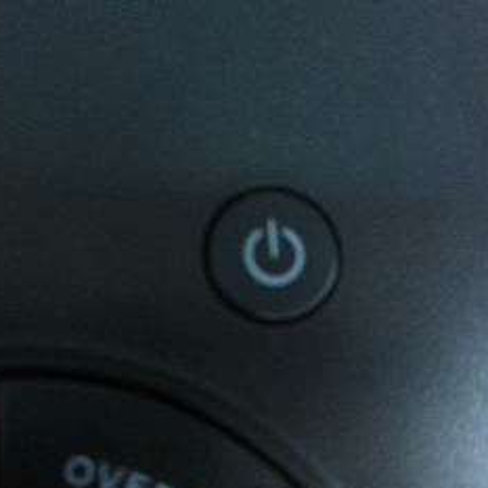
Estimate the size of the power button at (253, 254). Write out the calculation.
True size ~ 1.2 cm
Opposite edges: (208, 254), (338, 254)
Size in the image = 338 - 208 = 130 px
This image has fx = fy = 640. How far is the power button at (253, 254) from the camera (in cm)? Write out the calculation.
Distance from the camera = focal length * true size / size in the image = 640 * 1.2 / 130 = 5.9 cm
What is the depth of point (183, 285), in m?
0.055
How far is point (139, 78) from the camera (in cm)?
5.9
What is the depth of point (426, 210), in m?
0.060
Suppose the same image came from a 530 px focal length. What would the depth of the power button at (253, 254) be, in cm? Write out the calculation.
Distance from the camera = focal length * true size / size in the image = 530 * 1.2 / 130 = 4.9 cm
